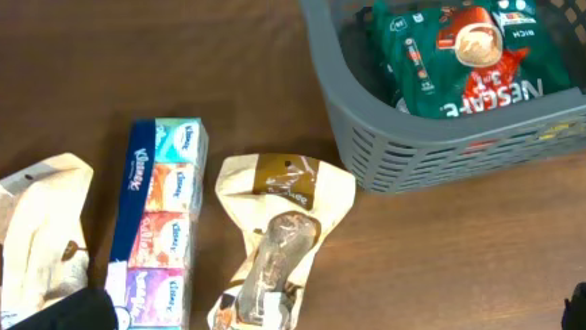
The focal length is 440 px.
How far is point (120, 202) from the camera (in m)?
0.438
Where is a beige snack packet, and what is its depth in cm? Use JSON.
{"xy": [285, 194], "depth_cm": 46.7}
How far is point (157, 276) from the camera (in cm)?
41.4
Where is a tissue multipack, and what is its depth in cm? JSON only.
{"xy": [168, 146], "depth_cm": 46.3}
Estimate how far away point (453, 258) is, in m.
0.503
